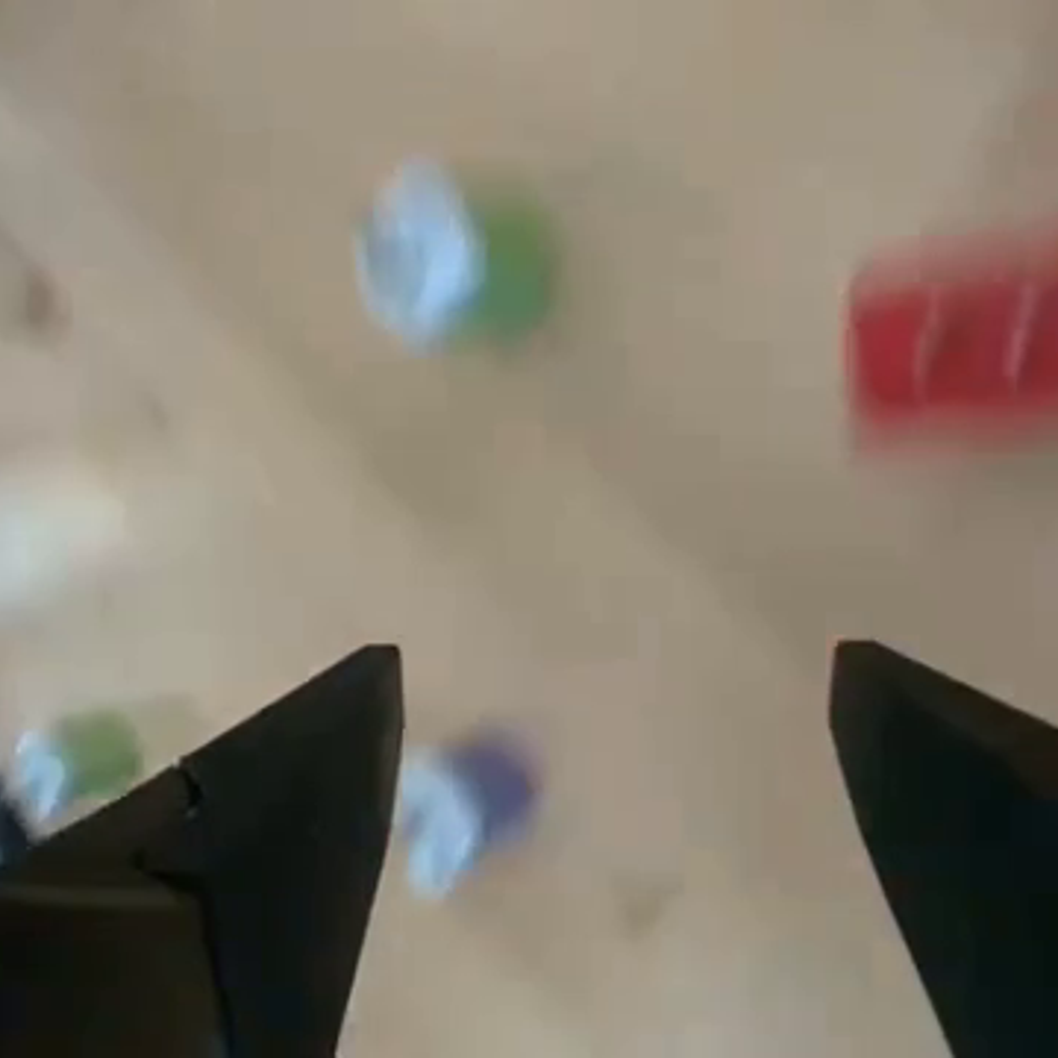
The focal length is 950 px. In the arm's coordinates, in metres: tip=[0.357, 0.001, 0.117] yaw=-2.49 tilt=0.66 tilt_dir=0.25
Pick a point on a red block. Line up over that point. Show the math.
Red block: pixel (1006, 333)
Going straight down, the gripper lands at: (922, 553)
Gap right in the picture ~ 0.026 m
Gap up in the picture ~ 0.043 m
Picture right, in the arm's axes = (cos(yaw), sin(yaw)) = (cos(-2.49), sin(-2.49)) = (-0.795, -0.606)
Picture up, in the arm's axes = (-sin(yaw), cos(yaw)) = (0.606, -0.795)
Move = gap right * picture right + gap up * picture up = 0.026 * (-0.795, -0.606) + 0.043 * (0.606, -0.795) = (0.005, -0.050) m
New position = tip + move = (0.357, 0.001) + (0.005, -0.050) = (0.362, -0.049) m
Length of the move = sqrt(0.005**2 + (-0.050)**2) = 0.050 m
Already lined up (within 0.02 m)? 0.050 >= 0.02, so no
